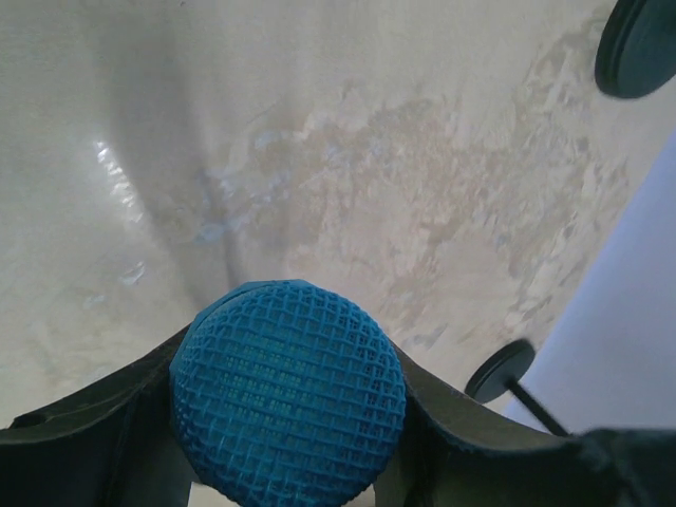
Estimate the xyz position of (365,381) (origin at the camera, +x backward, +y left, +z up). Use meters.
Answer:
(-0.090, -0.005, -0.026)

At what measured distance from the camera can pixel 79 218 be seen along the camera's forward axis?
18.3 cm

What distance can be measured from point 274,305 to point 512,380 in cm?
58.1

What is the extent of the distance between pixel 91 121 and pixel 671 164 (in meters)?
0.529

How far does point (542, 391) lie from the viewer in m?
0.721

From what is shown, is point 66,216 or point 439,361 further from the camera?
point 439,361

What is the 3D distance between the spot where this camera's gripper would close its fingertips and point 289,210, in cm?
10.8

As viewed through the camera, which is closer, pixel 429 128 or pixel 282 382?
pixel 282 382

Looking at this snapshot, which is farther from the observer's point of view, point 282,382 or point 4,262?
point 4,262

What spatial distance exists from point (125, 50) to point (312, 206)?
12.2cm

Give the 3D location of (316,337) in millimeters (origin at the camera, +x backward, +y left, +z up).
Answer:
(-91, 5, -17)

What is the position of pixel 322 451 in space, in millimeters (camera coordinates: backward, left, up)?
(-84, 3, -37)

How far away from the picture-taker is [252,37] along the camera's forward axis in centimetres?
17.8

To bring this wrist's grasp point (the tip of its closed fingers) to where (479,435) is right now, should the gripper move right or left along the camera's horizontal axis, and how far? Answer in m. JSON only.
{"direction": "right", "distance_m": 0.037}

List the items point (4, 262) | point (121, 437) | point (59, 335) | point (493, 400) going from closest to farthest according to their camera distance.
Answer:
point (121, 437), point (4, 262), point (59, 335), point (493, 400)

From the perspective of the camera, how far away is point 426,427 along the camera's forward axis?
0.233 feet

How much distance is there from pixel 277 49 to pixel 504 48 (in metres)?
0.140

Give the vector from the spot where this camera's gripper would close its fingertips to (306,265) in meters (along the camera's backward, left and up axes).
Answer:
(-0.131, 0.003, 0.018)

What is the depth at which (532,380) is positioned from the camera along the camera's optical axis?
72.4 centimetres

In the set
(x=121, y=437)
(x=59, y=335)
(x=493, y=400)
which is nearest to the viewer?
(x=121, y=437)

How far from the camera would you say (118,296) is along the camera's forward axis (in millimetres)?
217

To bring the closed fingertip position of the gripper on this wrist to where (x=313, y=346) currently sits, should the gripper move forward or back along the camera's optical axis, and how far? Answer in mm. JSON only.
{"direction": "back", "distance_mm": 57}

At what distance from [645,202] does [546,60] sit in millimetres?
306

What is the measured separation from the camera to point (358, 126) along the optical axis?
9.23 inches

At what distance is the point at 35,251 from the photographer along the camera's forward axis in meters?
0.181

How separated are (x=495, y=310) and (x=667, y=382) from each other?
0.252 meters

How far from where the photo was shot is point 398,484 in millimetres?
79
